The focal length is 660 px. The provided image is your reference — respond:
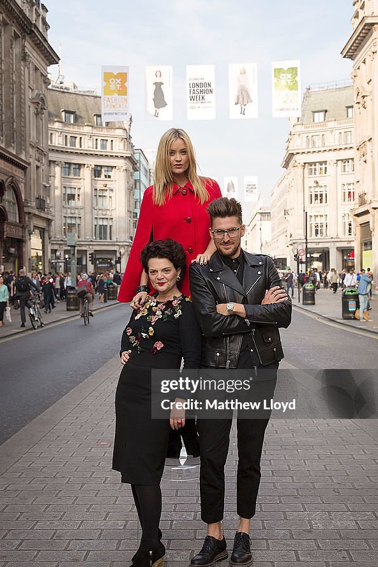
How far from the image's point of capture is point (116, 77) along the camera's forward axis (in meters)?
21.1

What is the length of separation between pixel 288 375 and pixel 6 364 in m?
6.04

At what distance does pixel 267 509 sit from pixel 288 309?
1645mm

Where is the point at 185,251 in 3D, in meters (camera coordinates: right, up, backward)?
(-0.02, 0.18, -3.76)

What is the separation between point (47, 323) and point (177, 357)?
2033 cm

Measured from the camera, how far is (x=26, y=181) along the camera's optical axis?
44700mm

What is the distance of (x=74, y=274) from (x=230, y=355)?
130 feet

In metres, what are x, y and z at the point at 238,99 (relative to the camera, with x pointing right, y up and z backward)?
(1.45, 5.37, -19.37)

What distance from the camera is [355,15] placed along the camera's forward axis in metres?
48.8

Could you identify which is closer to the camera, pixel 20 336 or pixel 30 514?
pixel 30 514

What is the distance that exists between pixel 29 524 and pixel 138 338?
1529 mm

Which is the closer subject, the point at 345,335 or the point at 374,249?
the point at 345,335

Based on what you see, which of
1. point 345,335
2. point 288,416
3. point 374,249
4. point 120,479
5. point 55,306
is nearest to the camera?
point 120,479

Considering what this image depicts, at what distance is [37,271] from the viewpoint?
46.3 m

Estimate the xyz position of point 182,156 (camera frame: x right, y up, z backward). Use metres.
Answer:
(-0.03, 0.72, -3.76)

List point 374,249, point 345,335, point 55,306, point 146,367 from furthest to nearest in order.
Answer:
1. point 374,249
2. point 55,306
3. point 345,335
4. point 146,367

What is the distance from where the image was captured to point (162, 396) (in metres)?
3.41

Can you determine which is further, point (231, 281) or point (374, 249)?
point (374, 249)

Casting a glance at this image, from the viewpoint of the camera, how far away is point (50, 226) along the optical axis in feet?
171

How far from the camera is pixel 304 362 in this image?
38.4 ft

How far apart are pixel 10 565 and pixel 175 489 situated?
1.55 meters

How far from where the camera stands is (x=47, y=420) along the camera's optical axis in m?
7.21

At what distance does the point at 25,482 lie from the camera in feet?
16.3
